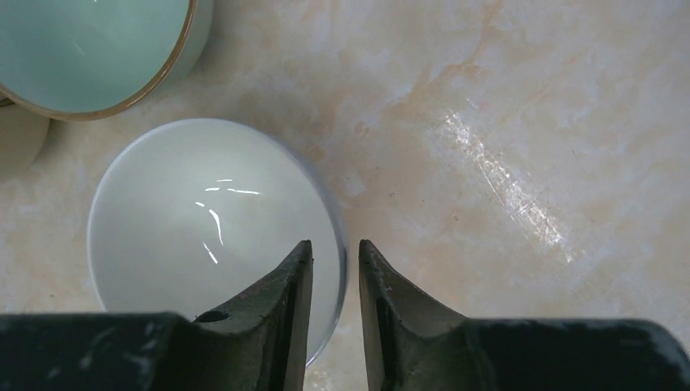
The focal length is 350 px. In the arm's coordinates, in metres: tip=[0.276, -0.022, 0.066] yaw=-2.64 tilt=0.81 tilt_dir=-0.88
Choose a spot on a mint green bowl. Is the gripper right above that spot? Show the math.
Mint green bowl: at (92, 52)
Spot straight below the gripper: (355, 227)
Error right in the picture ≈ -0.136 m
Error up in the picture ≈ 0.094 m
Picture right, in the arm's axes = (cos(yaw), sin(yaw)) = (cos(-2.64), sin(-2.64)) = (-0.877, -0.481)
Picture up, in the arm's axes = (-sin(yaw), cos(yaw)) = (0.481, -0.877)
Move = error right × picture right + error up × picture up = -0.136 × (-0.877, -0.481) + 0.094 × (0.481, -0.877) = (0.164, -0.017) m
Target = tip + move = (0.276, -0.022) + (0.164, -0.017) = (0.440, -0.039) m
Distance to move = √(0.164² + (-0.017)²) = 0.165 m
Lined up (within 0.02 m)? 0.165 ≥ 0.02, so no
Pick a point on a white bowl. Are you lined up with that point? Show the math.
White bowl: at (209, 199)
Spot straight below the gripper: (355, 227)
Error right in the picture ≈ -0.078 m
Error up in the picture ≈ 0.015 m
Picture right, in the arm's axes = (cos(yaw), sin(yaw)) = (cos(-2.64), sin(-2.64)) = (-0.877, -0.481)
Picture up, in the arm's axes = (-sin(yaw), cos(yaw)) = (0.481, -0.877)
Move = error right × picture right + error up × picture up = -0.078 × (-0.877, -0.481) + 0.015 × (0.481, -0.877) = (0.076, 0.024) m
Target = tip + move = (0.276, -0.022) + (0.076, 0.024) = (0.352, 0.002) m
Distance to move = √(0.076² + 0.024²) = 0.080 m
Lined up (within 0.02 m)? 0.080 ≥ 0.02, so no
